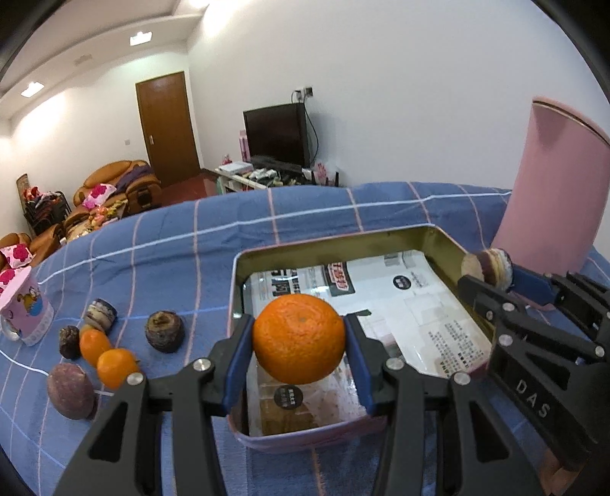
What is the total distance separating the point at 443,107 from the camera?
70.3cm

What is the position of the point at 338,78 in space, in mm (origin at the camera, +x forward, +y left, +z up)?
(1047, -234, 1065)

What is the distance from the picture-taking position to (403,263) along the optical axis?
229 millimetres

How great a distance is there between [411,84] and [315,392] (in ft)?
3.979

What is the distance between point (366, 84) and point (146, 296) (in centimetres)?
132.5

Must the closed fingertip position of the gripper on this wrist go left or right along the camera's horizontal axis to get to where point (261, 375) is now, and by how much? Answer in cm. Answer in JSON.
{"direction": "left", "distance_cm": 2.6}

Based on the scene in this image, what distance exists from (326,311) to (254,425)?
9.3cm

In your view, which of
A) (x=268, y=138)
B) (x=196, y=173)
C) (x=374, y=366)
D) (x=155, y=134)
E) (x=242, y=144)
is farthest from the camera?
(x=196, y=173)

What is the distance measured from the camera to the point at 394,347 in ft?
0.518

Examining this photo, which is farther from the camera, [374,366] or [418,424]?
[374,366]

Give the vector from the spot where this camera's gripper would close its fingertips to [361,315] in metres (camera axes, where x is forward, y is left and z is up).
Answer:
(0.057, -0.053, -0.011)

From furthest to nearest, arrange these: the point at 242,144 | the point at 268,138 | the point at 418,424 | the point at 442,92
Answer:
the point at 242,144, the point at 268,138, the point at 442,92, the point at 418,424

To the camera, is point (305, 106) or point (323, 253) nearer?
point (323, 253)

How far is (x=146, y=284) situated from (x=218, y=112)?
121.76 inches

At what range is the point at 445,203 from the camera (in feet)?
0.816

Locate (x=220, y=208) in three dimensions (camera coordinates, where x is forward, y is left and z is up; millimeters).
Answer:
(251, 88, 59)

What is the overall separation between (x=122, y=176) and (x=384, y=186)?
371.8cm

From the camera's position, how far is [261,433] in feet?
0.379

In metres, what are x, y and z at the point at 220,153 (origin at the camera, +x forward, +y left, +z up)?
(2.932, 1.106, 1.513)

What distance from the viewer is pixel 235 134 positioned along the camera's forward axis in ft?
7.692

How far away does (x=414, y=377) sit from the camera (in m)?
0.065

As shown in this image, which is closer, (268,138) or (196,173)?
(268,138)

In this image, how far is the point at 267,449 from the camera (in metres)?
0.087

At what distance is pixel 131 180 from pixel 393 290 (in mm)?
3530

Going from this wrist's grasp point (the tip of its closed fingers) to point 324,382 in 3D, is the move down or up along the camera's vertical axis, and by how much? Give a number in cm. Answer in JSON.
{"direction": "down", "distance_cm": 4.8}

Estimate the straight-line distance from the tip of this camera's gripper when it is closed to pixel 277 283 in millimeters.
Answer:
87

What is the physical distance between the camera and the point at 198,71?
8.051ft
